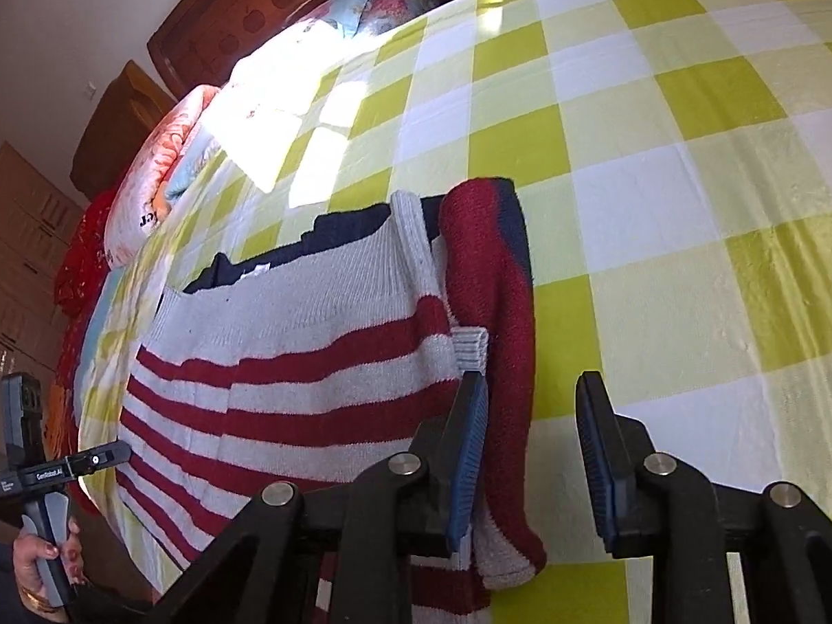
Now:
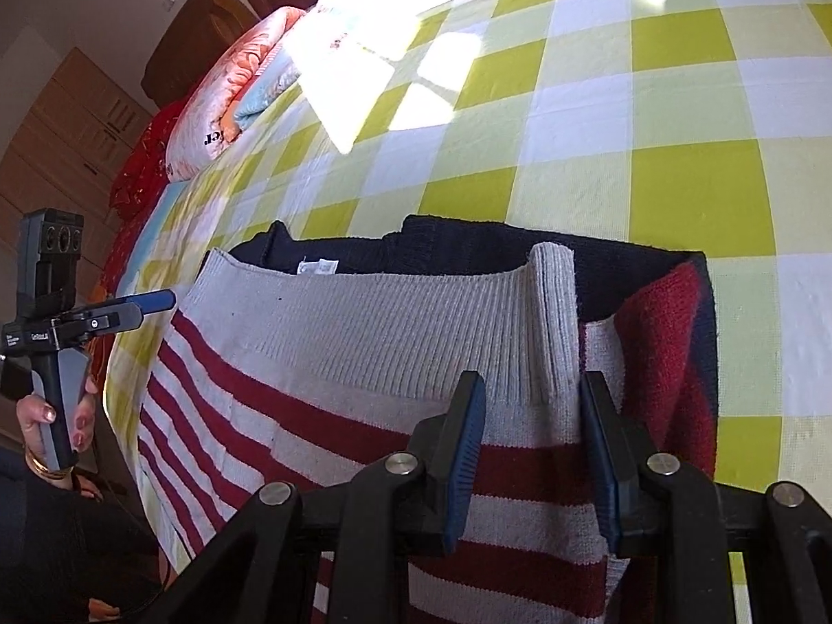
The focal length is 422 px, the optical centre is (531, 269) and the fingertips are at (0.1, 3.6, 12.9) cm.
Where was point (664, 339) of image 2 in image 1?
[470, 223]
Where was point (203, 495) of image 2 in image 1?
[176, 486]
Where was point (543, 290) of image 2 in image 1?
[401, 224]
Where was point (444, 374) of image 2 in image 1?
[348, 309]
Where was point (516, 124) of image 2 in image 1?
[391, 138]
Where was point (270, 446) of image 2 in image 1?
[226, 411]
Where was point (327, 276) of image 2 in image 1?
[262, 273]
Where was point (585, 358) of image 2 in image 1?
[435, 263]
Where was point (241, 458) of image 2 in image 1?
[204, 430]
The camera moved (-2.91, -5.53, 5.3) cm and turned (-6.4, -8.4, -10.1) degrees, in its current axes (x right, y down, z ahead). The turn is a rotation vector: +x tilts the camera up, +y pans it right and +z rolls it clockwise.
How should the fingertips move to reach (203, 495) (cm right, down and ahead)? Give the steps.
In image 1: (176, 486)
Lens distortion: too large to triangulate
Estimated depth ≈ 18.0 cm
Right of the camera ≈ -21.1 cm
Down from the camera ≈ 14.5 cm
Offset = (right, down, depth) - fingertips = (-21.1, 14.5, 18.0) - (0.1, 3.6, 12.9) = (-21.2, 10.9, 5.1) cm
Would closing now pinch that exact spot? no
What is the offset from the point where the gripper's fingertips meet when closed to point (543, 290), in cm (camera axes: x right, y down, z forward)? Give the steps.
In image 1: (401, 224)
Lens distortion: small
Corrected for the turn = (401, 224) rotated by (6.4, 8.4, 10.1) degrees = (478, 161)
Disparity in y = 161 - 290 = -129 px
Pixels from centre = 161 - 269 = -108 px
Depth = (focal length * move down - pixels from centre * move ahead) / disparity = (422 * (-5.53) - (-108) * 5.3) / (-129) = (-2333.66 - (-572.4)) / (-129) = -1761.26 / (-129) = 13.7 cm
Right of the camera = (x - centre x) * depth / focal length = (543 - 531) * 13.7 / 422 = 0.4 cm
Down from the camera = (y - centre y) * depth / focal length = (290 - 269) * 13.7 / 422 = 0.7 cm
Offset = (right, down, depth) - fingertips = (0.4, 0.7, 13.7) - (0.1, 3.6, 12.9) = (0.3, -2.9, 0.8) cm
Would closing now pinch that exact spot? no
